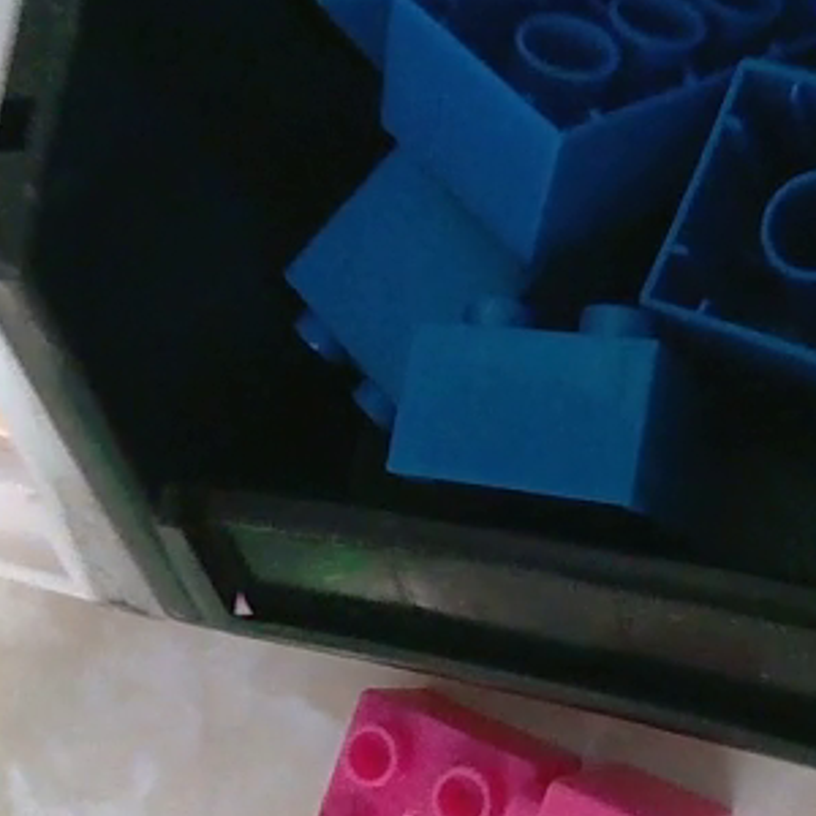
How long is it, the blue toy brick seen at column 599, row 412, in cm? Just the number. 3.4
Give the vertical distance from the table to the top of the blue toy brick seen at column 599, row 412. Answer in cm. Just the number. 5.1
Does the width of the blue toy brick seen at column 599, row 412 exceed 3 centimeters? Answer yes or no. No.
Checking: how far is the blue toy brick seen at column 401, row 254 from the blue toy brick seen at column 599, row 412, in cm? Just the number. 4.5
